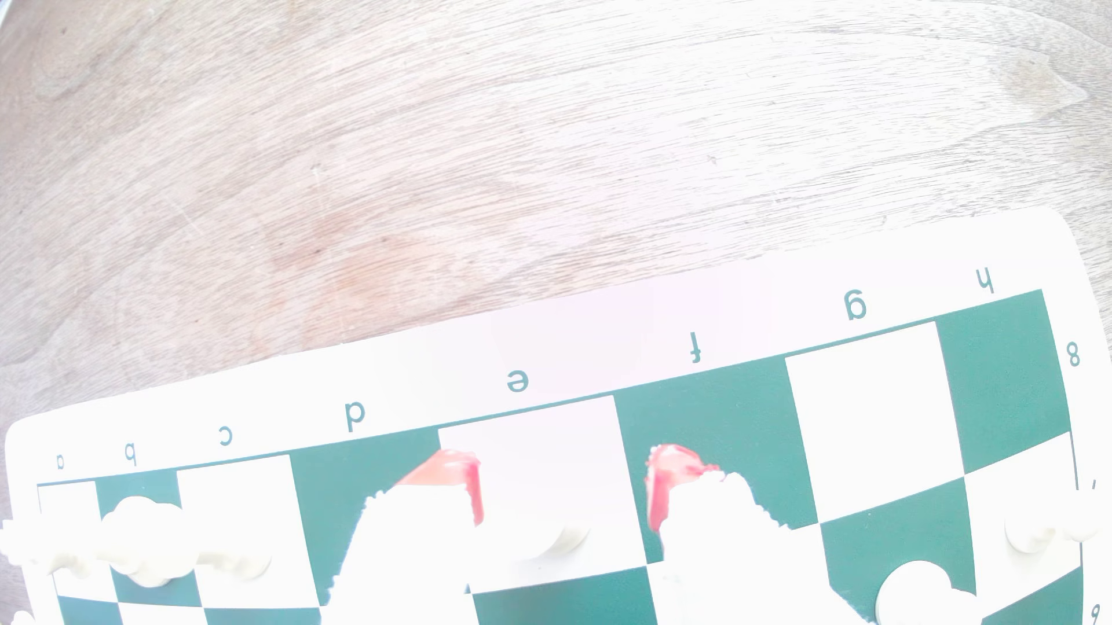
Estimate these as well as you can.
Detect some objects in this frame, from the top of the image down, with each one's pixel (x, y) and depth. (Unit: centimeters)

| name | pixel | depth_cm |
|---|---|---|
| green white chessboard | [885, 397] | 14.3 |
| white chess piece | [1078, 516] | 13.2 |
| white chess piece | [507, 536] | 14.4 |
| white chess piece | [148, 541] | 13.8 |

